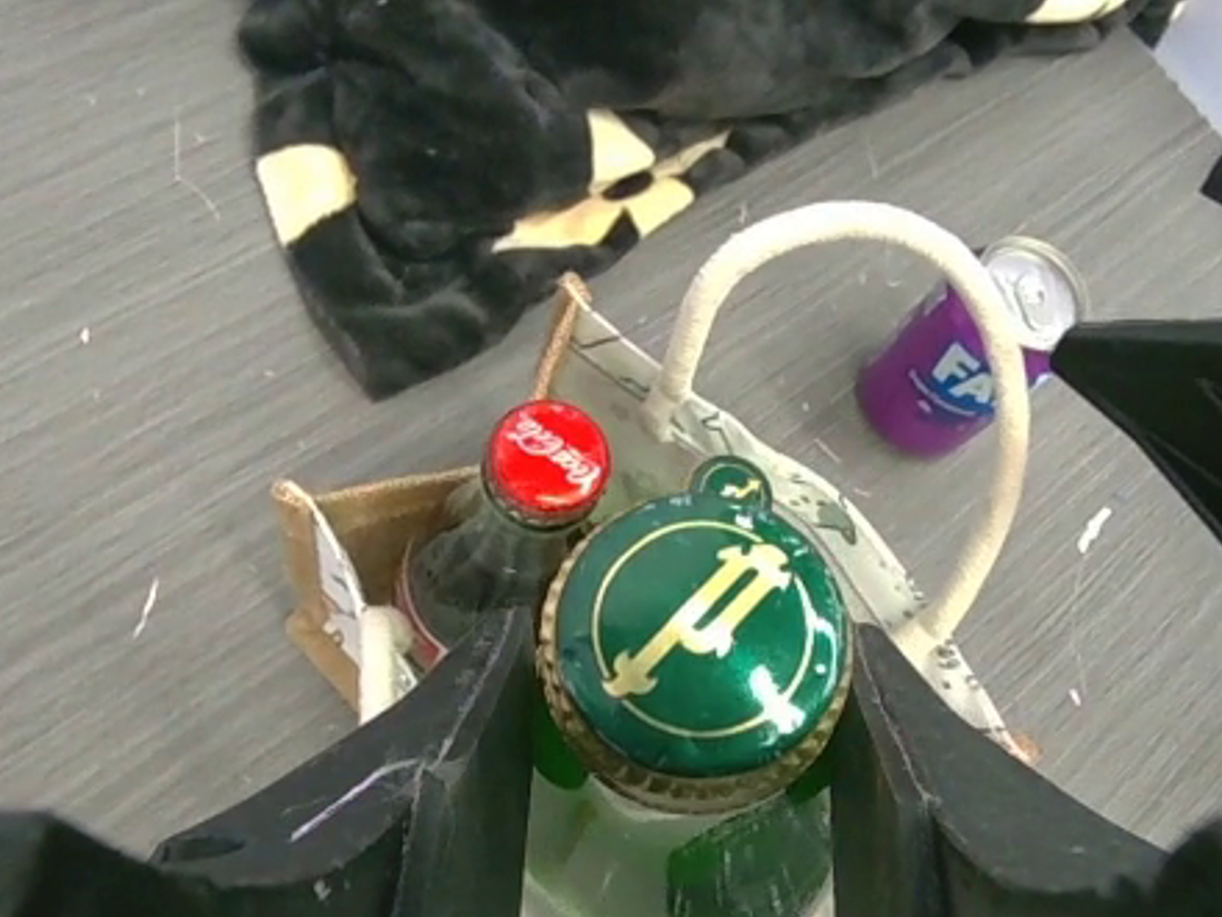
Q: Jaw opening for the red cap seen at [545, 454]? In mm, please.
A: 26mm
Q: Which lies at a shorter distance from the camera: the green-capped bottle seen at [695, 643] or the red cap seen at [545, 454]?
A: The green-capped bottle
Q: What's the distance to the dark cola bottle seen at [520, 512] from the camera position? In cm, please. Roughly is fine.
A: 24cm
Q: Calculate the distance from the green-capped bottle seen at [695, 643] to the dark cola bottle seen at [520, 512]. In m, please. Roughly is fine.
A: 0.12m
